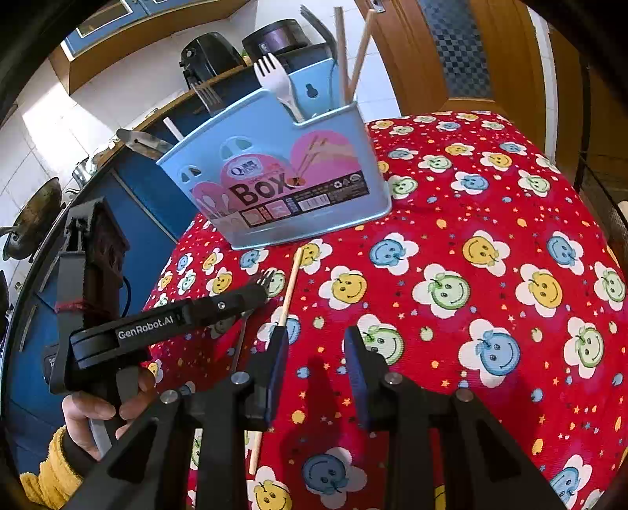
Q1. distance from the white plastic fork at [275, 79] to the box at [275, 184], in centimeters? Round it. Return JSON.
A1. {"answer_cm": 10}

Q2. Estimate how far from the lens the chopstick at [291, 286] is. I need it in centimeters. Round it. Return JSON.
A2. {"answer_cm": 20}

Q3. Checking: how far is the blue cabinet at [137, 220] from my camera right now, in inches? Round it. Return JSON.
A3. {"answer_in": 20}

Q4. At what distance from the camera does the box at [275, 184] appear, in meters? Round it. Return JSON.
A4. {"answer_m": 0.19}

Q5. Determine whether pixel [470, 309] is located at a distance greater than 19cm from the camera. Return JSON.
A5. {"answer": false}

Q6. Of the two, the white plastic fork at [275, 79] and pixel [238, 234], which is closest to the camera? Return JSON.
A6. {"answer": "white plastic fork at [275, 79]"}

